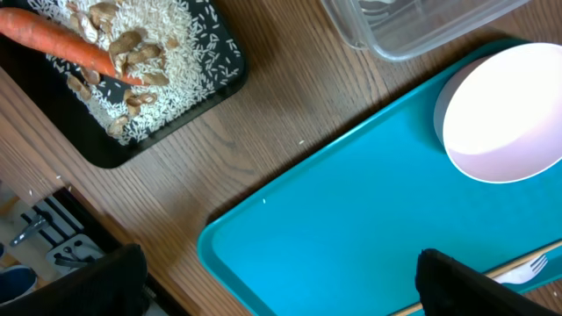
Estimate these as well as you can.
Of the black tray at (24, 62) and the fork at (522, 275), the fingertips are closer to the black tray.
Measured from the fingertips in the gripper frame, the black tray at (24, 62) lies 0.249 m left, 0.036 m up and 0.214 m forward.
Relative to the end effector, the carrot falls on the left.
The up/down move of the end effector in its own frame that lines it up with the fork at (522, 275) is 0.211 m down.
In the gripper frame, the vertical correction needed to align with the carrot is 0.062 m up.
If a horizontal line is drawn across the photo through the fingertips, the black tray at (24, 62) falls above it.
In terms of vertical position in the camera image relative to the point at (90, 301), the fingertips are further up.
